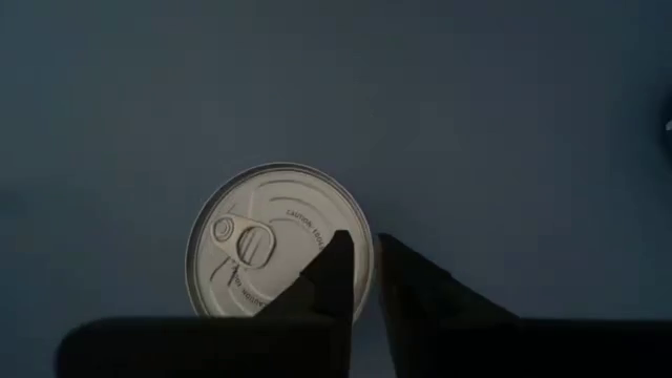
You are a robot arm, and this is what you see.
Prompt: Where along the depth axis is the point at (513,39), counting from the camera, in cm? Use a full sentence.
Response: The point at (513,39) lies at roughly 18.3 centimeters from the camera.

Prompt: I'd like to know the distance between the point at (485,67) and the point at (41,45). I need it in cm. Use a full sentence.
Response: The direct distance between the point at (485,67) and the point at (41,45) works out to 30.5 centimeters.

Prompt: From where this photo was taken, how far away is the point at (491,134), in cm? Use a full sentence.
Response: Seen from the camera, the point at (491,134) lies at a depth of 17.5 centimeters.

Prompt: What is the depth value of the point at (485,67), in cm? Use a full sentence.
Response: Seen from the camera, the point at (485,67) lies at a depth of 18.3 centimeters.

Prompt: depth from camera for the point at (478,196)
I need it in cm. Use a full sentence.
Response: Looking through the camera, the point at (478,196) is about 17.1 centimeters away.

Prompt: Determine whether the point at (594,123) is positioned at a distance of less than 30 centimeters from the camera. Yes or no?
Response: yes

